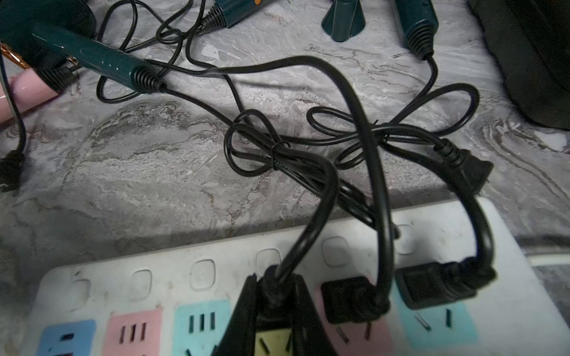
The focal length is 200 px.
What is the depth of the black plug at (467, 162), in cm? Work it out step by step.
Actual size ≈ 4.2 cm
Endpoints: (446, 138), (485, 182)
Apparent size = sqrt((485 - 446)^2 + (182 - 138)^2) = 59 px
Depth = focal length * actual size / apparent size = 200 * 4.2 / 59 = 14.2 cm
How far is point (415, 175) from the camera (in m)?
0.17
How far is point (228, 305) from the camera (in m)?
0.12
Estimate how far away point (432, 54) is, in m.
0.20
